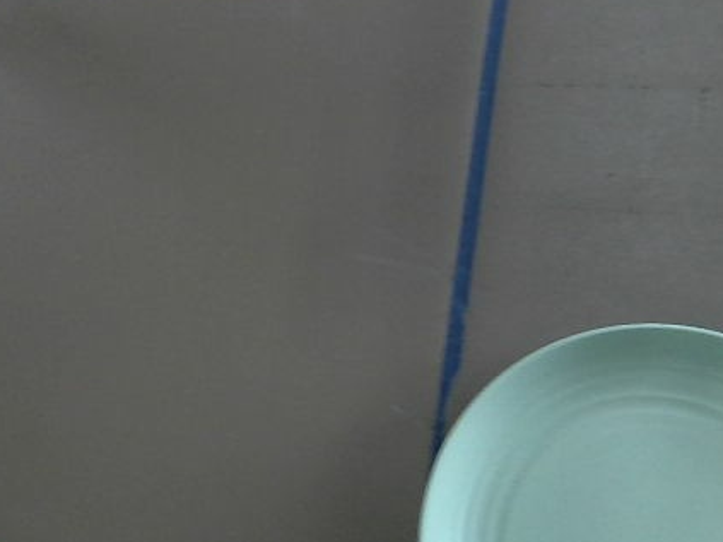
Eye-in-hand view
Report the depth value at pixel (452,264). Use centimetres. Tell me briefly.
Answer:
Pixel (452,264) is at a depth of 46.3 cm.
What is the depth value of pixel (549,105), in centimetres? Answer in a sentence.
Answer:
From the viewpoint of this photo, pixel (549,105) is 48.5 cm away.
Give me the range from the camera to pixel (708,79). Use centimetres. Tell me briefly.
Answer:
Along the camera's viewing axis, pixel (708,79) is 46.8 cm out.
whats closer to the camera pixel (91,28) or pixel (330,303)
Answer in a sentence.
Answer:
From the camera's viewpoint, the closer of pixel (91,28) and pixel (330,303) is pixel (330,303).
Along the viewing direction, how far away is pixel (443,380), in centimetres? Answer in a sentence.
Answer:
From the look of it, pixel (443,380) is 44.1 cm from the camera.
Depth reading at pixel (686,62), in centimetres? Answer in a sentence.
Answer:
Seen from the camera, pixel (686,62) lies at a depth of 47.5 cm.
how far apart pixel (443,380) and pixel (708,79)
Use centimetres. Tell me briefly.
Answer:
The straight-line distance between pixel (443,380) and pixel (708,79) is 23.6 cm.
